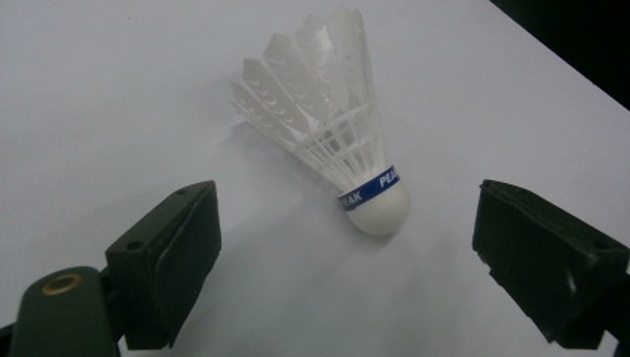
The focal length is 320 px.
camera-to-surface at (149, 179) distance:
126 mm
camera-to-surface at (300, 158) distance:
134 mm
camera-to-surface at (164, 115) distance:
142 mm
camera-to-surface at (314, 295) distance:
120 mm
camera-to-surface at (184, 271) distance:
75 mm
